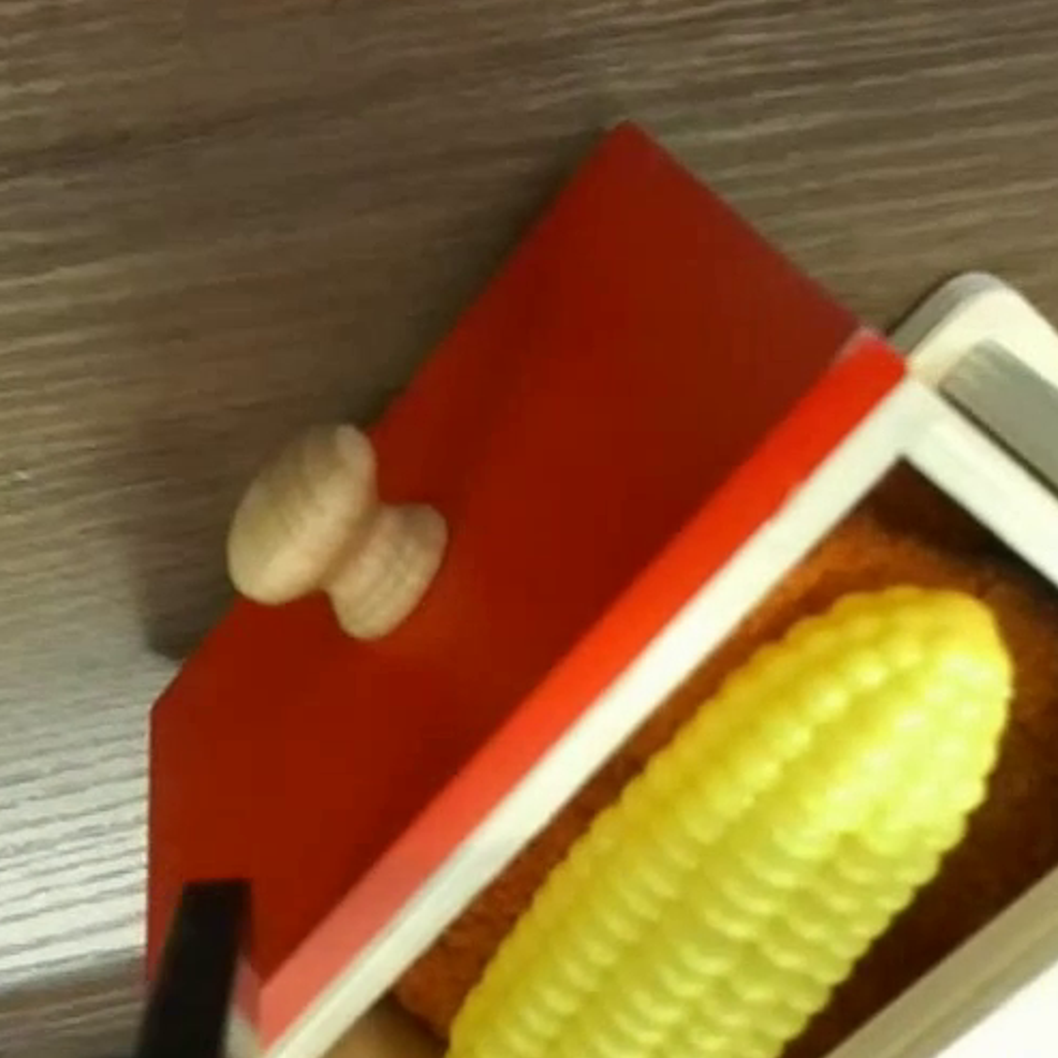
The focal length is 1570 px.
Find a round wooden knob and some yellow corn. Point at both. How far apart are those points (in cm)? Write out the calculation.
Round wooden knob: at (322, 539), depth ≈ 18.9 cm
Yellow corn: at (760, 850), depth ≈ 17.4 cm
Gap in the image plane ≈ 6.1 cm
Depth gap = 18.9 - 17.4 = 1.5 cm
Straight-line distance = √(gap in the image plane² + depth gap²) = √(6.1² + 1.5²) = 6.3 cm
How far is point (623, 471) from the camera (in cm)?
16.6
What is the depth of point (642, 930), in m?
0.182
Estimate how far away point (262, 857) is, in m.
0.190
